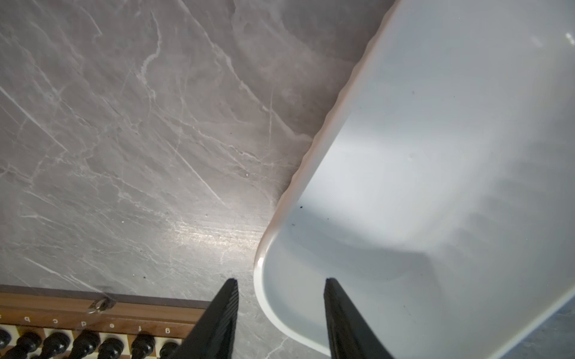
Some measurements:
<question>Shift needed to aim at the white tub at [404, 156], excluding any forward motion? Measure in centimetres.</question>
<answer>9.6 centimetres to the right, then 3.0 centimetres up.</answer>
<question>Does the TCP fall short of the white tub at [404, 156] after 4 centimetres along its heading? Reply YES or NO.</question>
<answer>YES.</answer>
